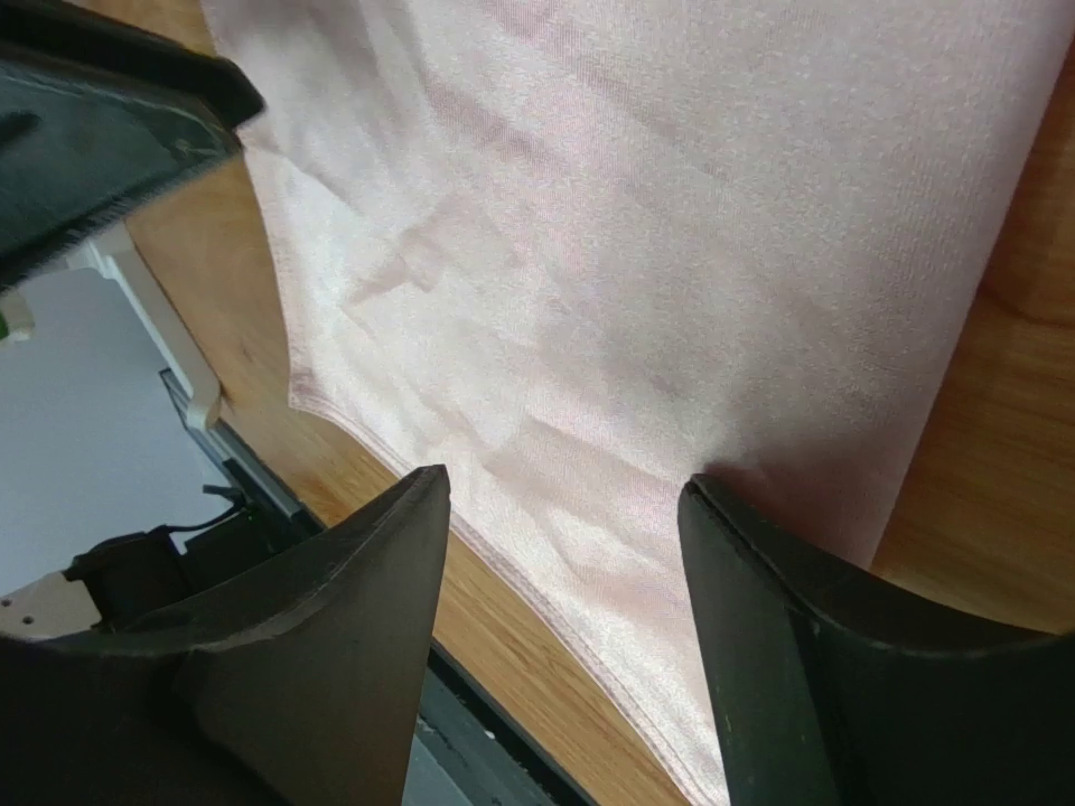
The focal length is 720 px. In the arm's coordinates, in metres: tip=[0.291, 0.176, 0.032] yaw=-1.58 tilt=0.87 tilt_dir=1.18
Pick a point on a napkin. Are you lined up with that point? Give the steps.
Napkin: at (622, 235)
Going straight down, the gripper lands at: (640, 440)
Error right in the image ≈ -0.005 m
Error up in the image ≈ 0.046 m
Image right, in the arm's axes = (cos(yaw), sin(yaw)) = (cos(-1.58), sin(-1.58)) = (-0.009, -1.000)
Image up, in the arm's axes = (-sin(yaw), cos(yaw)) = (1.000, -0.009)
Move = error right · image right + error up · image up = -0.005 · (-0.009, -1.000) + 0.046 · (1.000, -0.009) = (0.046, 0.005) m
Target = tip + move = (0.291, 0.176) + (0.046, 0.005) = (0.337, 0.181) m
Length of the move = √(0.046² + 0.005²) = 0.046 m
Lined up (within 0.02 m)? 0.046 ≥ 0.02, so no
